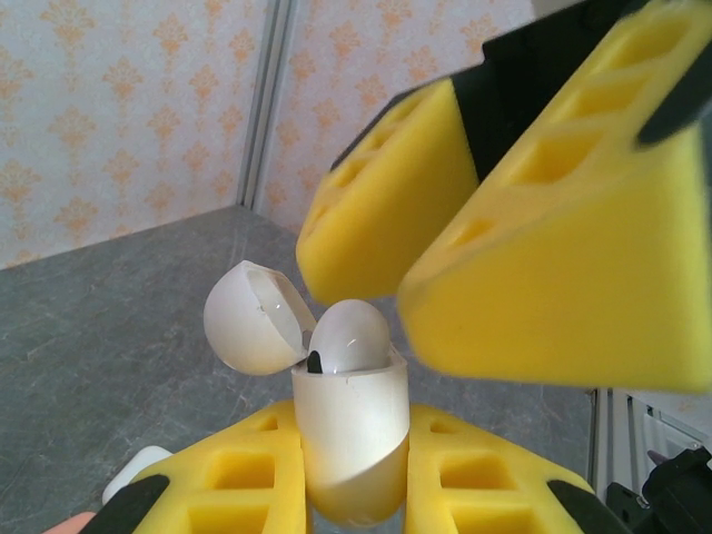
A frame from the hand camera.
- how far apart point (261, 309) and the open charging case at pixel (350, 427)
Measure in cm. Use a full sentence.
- The segment joining point (261, 309) and the open charging case at pixel (350, 427) has a length of 2.4 centimeters.
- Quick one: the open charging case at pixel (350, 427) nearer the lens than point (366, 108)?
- Yep.
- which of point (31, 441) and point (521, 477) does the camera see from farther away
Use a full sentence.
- Seen from the camera, of point (31, 441) and point (521, 477) the further one is point (31, 441).
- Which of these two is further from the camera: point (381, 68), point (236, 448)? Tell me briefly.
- For point (381, 68) versus point (236, 448), the deeper object is point (381, 68).
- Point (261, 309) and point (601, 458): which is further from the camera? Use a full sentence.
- Between point (261, 309) and point (601, 458), the greater distance from the camera belongs to point (601, 458).
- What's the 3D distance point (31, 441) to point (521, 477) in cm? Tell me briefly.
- The estimated distance from point (521, 477) to point (31, 441) is 43.6 centimeters.
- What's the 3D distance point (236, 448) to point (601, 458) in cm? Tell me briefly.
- The Euclidean distance from point (236, 448) to point (601, 458) measures 60.7 centimeters.
